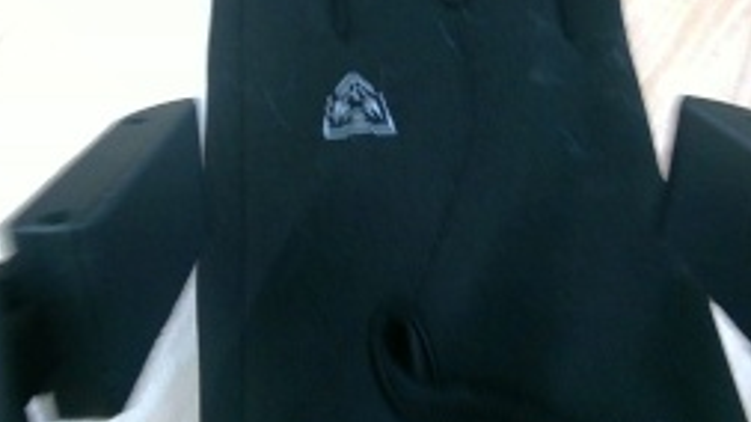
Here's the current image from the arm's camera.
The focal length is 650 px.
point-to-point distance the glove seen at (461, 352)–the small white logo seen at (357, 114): 6.1 cm
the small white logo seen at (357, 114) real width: 1.4 cm
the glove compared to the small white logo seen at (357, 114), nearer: the glove
